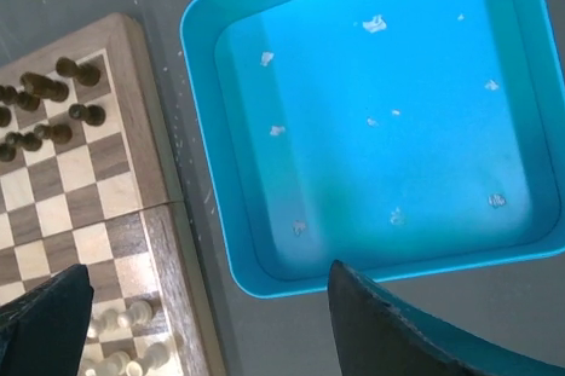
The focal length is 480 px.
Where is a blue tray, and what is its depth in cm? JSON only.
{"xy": [380, 109], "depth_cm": 29.7}
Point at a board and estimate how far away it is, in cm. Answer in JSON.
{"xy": [186, 278], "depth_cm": 33.1}
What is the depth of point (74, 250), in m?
0.362
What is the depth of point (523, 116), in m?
0.268
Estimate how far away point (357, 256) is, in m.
0.307
